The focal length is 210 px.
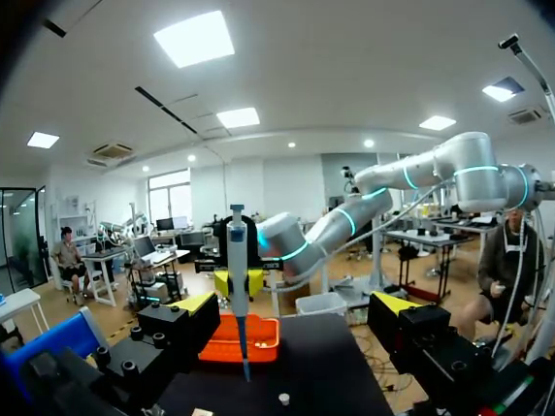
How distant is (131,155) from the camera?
3.60 meters

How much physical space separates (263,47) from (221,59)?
0.43 m

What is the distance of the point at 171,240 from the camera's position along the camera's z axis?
496.7 cm

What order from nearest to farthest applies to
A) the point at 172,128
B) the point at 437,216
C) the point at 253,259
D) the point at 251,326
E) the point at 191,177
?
1. the point at 253,259
2. the point at 251,326
3. the point at 172,128
4. the point at 437,216
5. the point at 191,177

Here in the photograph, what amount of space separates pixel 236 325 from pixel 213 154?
451.6 centimetres

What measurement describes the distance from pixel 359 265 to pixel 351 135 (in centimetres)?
263.3

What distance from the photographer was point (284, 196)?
5267mm

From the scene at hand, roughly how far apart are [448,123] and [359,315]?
3960 mm

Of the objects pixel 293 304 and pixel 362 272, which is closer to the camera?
pixel 293 304

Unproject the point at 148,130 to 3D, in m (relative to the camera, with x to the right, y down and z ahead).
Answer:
(-2.138, -1.302, 2.754)

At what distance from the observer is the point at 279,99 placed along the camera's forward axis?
8.525ft

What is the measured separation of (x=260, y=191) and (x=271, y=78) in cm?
337.1

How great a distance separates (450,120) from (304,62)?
3168mm

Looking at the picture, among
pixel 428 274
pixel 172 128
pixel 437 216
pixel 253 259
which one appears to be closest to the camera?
pixel 253 259

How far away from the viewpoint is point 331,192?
5327 mm

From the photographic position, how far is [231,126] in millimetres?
3231

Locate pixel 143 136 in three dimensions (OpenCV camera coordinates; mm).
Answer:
(-2371, -1283, 2902)

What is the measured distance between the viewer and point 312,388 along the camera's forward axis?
33.1 cm

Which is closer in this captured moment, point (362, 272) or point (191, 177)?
point (362, 272)

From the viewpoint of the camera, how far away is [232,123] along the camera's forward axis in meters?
3.13

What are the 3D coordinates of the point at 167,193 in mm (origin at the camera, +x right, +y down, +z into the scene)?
(-3122, -444, 5244)

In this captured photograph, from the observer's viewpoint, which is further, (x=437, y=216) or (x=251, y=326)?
(x=437, y=216)

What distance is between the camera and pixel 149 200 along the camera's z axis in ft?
17.12
